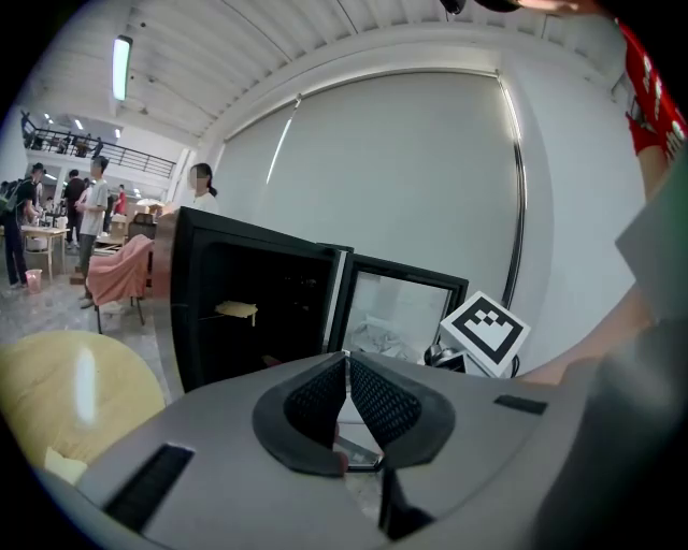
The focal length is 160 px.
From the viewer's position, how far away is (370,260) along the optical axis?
415mm

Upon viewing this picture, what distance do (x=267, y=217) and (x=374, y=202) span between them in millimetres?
884

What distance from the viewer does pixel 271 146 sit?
1.25 metres

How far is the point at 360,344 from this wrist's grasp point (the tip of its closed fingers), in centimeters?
62.9

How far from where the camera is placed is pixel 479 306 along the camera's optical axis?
12.3cm

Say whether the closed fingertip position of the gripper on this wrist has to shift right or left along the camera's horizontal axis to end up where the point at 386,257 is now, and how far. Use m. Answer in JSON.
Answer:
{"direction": "right", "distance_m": 0.200}

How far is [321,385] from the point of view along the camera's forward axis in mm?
80

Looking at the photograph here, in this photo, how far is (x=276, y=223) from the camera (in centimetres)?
116.0

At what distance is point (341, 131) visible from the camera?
0.93m

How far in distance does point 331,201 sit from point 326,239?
239 mm

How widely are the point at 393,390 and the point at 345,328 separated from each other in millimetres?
385

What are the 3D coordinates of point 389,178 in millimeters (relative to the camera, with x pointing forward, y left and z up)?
(801, -239, 518)

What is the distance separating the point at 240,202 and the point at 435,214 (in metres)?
1.74

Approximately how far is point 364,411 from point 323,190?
110.4 cm

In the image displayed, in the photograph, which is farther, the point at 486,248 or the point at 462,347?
the point at 486,248

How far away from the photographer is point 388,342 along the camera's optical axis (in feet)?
2.09

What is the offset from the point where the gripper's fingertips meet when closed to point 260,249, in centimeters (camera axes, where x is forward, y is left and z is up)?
(11.9, 13.7, 8.9)

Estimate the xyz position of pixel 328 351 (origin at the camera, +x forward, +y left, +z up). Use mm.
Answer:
(429, 49, -222)

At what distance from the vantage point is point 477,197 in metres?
0.62

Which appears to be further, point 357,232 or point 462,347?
point 357,232

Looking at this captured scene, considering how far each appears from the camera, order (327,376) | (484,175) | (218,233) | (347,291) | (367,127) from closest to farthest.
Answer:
(327,376), (218,233), (347,291), (484,175), (367,127)

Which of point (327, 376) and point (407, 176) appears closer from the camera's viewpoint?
point (327, 376)

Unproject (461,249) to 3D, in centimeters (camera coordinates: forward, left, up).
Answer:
(66.6, -54.3, 11.0)

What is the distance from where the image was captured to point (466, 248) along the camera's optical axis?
0.66 metres

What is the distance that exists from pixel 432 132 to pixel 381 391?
1.16 metres

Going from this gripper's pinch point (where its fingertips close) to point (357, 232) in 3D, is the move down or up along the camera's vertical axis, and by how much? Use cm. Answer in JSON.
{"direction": "up", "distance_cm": 28.0}

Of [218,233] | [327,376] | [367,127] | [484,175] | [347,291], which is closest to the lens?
[327,376]
